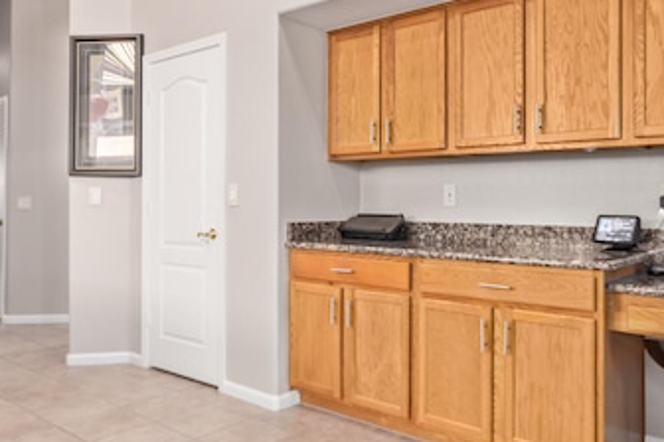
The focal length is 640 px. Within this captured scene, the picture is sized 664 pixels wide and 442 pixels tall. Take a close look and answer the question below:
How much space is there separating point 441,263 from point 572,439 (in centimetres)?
92

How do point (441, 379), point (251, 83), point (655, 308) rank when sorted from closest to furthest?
point (655, 308) < point (441, 379) < point (251, 83)

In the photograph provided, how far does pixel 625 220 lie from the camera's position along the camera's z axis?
9.72 ft

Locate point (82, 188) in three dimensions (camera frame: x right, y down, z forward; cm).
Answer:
(-183, -26, 481)

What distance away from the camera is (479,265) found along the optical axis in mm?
2934

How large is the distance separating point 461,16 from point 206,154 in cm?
191

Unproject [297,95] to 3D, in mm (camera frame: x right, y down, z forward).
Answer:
(-203, -760, 3777)

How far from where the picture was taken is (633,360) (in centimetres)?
285

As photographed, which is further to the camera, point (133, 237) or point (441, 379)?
point (133, 237)

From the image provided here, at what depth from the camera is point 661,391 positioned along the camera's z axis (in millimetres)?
3014

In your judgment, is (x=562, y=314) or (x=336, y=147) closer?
(x=562, y=314)

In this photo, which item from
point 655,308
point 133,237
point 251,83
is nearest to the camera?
point 655,308

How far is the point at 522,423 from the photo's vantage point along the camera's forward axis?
9.29ft

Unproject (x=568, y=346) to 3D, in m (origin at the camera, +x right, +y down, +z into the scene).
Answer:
(0.98, 0.51, 2.65)

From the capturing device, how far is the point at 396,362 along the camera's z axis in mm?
3316

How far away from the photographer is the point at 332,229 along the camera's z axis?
4009 mm

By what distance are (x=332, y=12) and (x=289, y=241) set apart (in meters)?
1.35

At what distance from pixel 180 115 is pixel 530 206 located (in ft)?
7.99

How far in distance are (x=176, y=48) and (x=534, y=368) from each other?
310cm

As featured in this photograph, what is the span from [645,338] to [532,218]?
3.24ft

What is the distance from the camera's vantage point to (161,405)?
13.0 feet

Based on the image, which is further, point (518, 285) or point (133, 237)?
point (133, 237)

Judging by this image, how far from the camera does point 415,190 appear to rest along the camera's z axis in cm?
389
